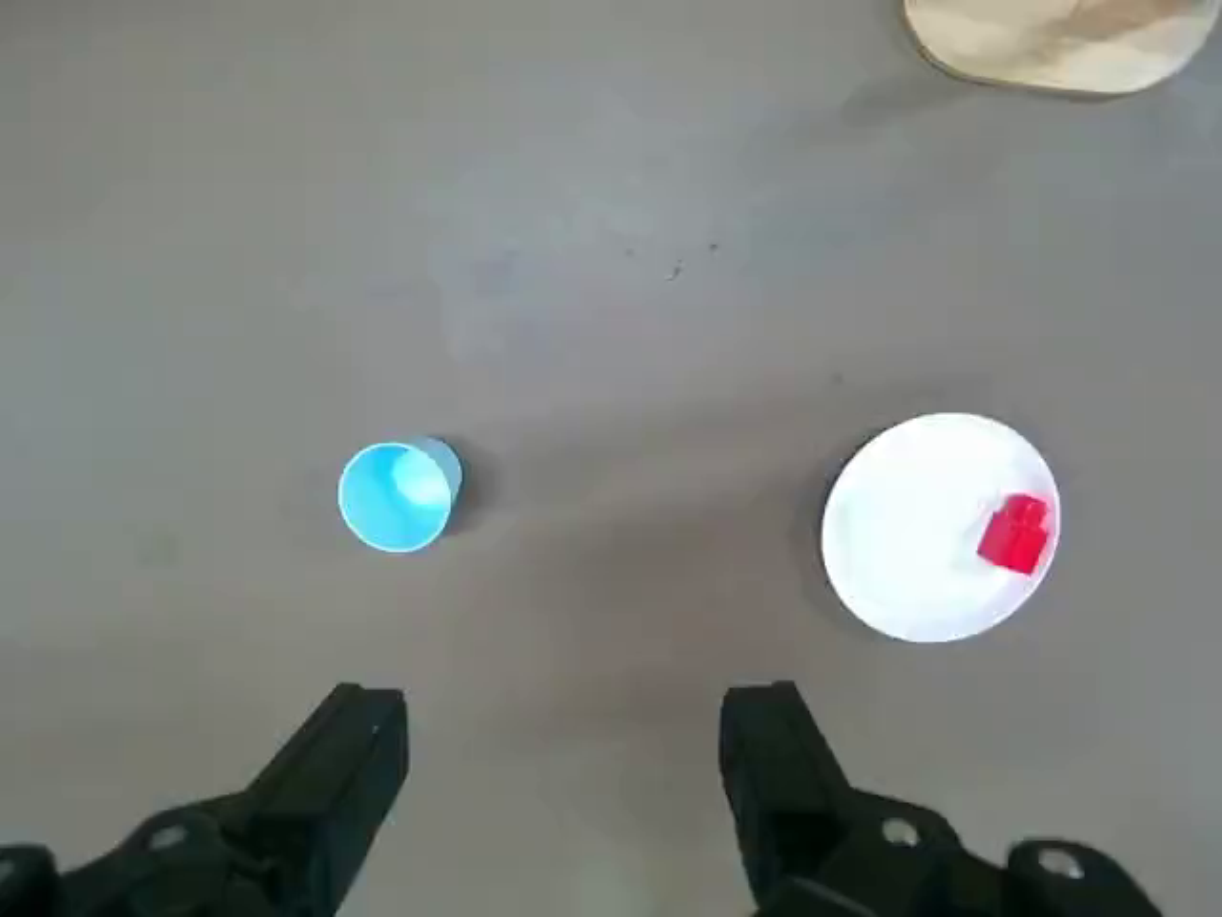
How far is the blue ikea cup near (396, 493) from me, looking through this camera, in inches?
approx. 22.3 inches
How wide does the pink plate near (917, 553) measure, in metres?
approx. 0.188 metres
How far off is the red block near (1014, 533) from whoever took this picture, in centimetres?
approx. 55.6 centimetres
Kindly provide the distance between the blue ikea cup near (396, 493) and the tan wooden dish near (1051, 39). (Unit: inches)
approx. 22.4 inches
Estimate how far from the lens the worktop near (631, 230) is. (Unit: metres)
approx. 0.540 metres
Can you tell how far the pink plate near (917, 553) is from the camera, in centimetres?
approx. 57.8 centimetres
